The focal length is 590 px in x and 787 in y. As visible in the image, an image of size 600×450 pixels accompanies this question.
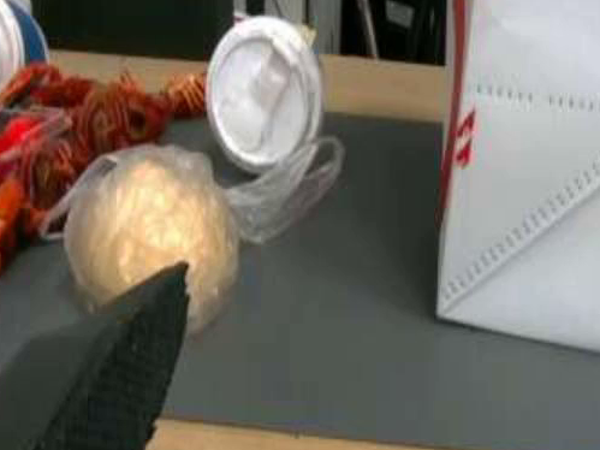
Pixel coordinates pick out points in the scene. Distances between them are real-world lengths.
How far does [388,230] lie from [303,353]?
13.0 centimetres

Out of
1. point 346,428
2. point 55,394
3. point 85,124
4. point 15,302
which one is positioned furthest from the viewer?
point 85,124

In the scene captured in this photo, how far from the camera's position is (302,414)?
0.254 meters

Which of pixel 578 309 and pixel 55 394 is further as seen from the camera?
pixel 578 309

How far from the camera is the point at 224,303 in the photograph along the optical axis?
31.6cm

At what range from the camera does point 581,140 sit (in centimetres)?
26.0

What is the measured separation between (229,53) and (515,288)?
0.253 meters

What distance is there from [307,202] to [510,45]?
197 mm

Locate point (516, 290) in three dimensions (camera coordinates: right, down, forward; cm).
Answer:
(11.1, 2.5, 28.7)

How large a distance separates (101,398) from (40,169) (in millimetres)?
350

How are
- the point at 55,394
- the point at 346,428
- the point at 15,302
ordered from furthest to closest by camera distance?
the point at 15,302 → the point at 346,428 → the point at 55,394

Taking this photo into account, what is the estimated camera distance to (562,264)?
0.278 metres

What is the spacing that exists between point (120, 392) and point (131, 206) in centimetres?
21.6

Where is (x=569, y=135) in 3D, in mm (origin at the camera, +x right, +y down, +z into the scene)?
(126, -32, 261)

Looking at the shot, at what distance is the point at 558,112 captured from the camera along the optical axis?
0.259m

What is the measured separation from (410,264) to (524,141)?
0.362 ft

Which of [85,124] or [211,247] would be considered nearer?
[211,247]

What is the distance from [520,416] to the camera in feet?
0.812

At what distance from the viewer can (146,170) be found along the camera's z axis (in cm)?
31.1

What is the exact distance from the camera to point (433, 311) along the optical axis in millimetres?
316

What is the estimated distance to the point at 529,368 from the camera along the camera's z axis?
0.274 m

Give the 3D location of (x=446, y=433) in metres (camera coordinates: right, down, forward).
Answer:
(0.063, 0.067, 0.241)

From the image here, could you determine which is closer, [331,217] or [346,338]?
[346,338]
